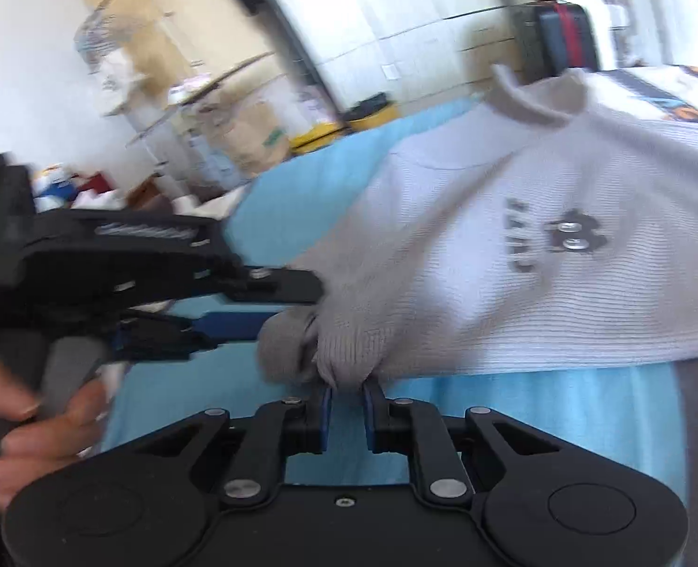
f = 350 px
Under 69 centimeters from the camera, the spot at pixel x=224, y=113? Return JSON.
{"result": false}

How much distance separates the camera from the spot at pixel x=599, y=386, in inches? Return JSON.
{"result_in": 4.9}

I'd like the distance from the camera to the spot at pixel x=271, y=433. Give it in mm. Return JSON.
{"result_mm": 74}

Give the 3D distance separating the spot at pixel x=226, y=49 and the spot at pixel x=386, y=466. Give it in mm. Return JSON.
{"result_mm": 2048}

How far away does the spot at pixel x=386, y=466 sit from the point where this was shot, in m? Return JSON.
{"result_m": 0.148}

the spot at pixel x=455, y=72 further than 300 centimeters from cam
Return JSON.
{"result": false}

